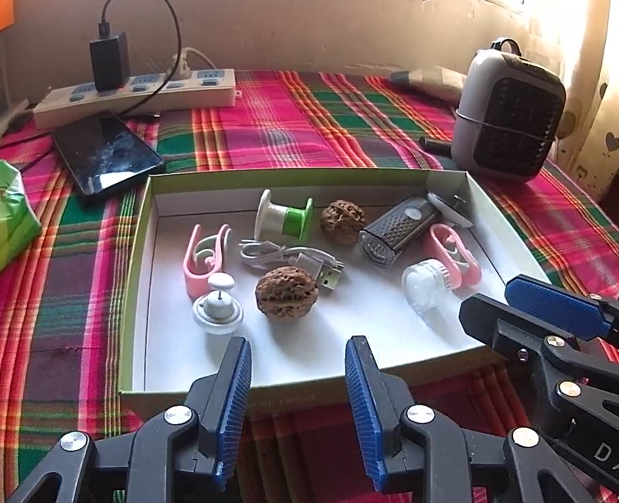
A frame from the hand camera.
Prompt: The spot at pixel <135, 30> nearer to the lens than the spot at pixel <142, 366>?
A: Yes B: No
Response: B

Prompt: The spot at pixel <359, 253>: less than 380 millimeters from camera?
A: No B: Yes
Response: B

Prompt: Depth comparison between the spot at pixel <125, 335> and the spot at pixel <247, 4>: which is farther?
A: the spot at pixel <125, 335> B: the spot at pixel <247, 4>
Response: B

Prompt: Please give distance of the spot at pixel <125, 335> from the spot at pixel <135, 30>.
A: 253 millimeters B: 1880 millimeters C: 964 millimeters D: 494 millimeters
Response: D

